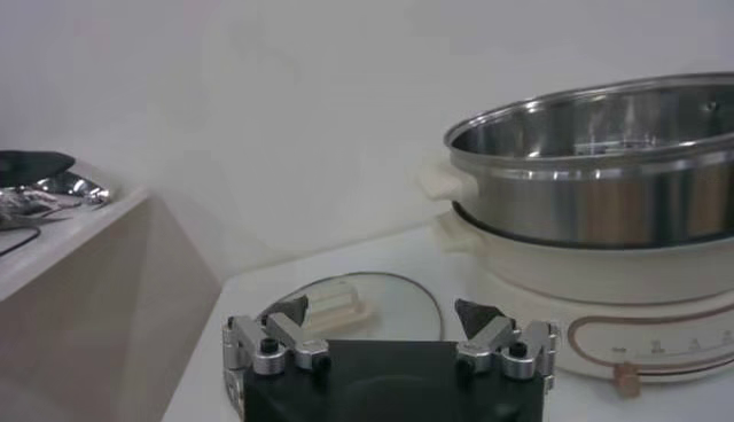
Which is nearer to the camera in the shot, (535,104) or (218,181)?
(535,104)

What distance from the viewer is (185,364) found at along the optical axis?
820 mm

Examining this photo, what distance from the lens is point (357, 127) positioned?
2.168 feet

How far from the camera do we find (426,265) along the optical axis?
0.603m

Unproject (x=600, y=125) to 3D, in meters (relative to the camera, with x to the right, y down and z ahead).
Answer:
(0.290, -0.109, 0.469)

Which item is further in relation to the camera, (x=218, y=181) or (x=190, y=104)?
(x=218, y=181)

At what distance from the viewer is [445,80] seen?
2.105ft

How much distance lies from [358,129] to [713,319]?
52.1 cm

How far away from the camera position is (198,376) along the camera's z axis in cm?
48.4

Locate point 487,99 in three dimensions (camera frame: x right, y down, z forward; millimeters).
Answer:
(208, -198, 659)

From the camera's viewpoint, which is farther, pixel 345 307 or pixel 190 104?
pixel 190 104

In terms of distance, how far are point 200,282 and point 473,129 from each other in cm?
60.2

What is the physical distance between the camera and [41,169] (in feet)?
1.900

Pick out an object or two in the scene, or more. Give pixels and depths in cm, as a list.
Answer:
- steamer (595, 161): 26.3 cm
- lid (354, 307): 47.8 cm

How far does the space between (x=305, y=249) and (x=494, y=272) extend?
432mm

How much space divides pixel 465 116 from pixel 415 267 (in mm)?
283

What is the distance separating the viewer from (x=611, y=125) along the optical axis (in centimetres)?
46.5

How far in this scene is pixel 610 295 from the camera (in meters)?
0.305
